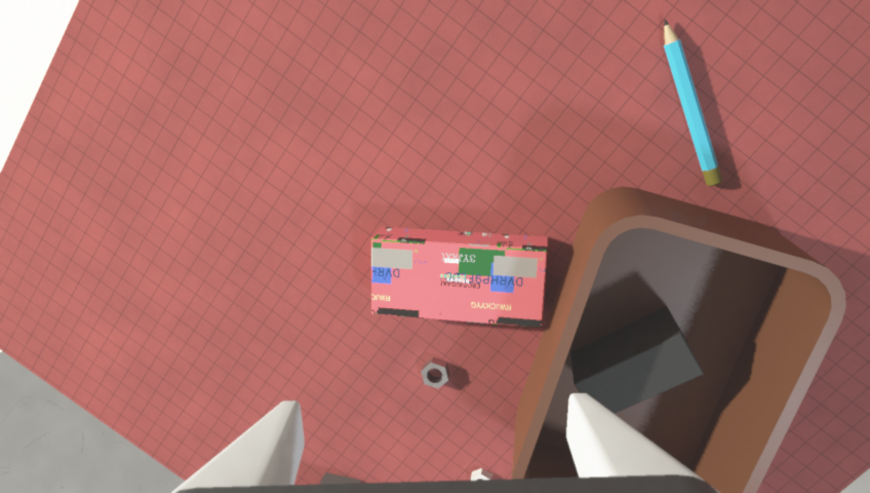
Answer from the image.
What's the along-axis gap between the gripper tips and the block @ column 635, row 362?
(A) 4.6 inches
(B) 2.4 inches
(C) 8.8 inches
C
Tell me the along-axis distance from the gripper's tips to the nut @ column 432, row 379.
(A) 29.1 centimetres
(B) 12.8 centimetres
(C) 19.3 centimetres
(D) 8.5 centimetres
A
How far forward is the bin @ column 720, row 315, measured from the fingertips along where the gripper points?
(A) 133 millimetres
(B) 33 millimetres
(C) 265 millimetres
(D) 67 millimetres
C
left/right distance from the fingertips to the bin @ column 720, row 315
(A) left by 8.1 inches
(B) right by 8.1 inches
B
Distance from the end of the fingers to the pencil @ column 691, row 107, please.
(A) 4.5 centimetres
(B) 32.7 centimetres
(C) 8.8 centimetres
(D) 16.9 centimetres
B
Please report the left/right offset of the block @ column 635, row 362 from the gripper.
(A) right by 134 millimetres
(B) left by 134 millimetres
A
